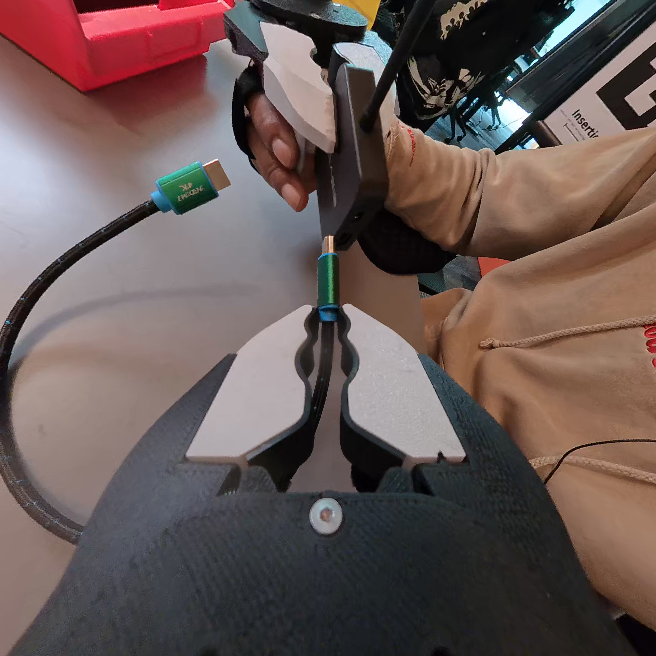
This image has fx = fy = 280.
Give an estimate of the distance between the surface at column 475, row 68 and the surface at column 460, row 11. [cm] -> Roughly 12.9 cm.
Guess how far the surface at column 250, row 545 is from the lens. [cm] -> It's 4.6 cm away.
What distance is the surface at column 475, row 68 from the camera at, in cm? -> 75.5 cm.
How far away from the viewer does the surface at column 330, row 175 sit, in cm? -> Close to 14.0 cm.
